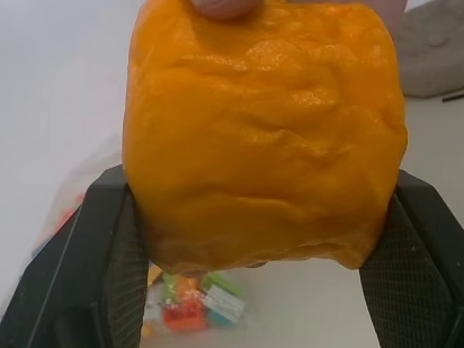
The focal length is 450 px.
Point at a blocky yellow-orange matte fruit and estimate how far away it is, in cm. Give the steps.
Position in the image: (265, 132)
Edges: (124, 128), (404, 147)
Size in the image = sqrt((404 - 124)**2 + (147 - 128)**2) = 281 px
Physical size ~ 5.1 cm
Depth = focal length * physical size / size in the image = 450 * 5.1 / 281 = 8.2 cm
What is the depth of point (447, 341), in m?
0.063
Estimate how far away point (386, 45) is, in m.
0.083
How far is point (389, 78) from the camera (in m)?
0.081
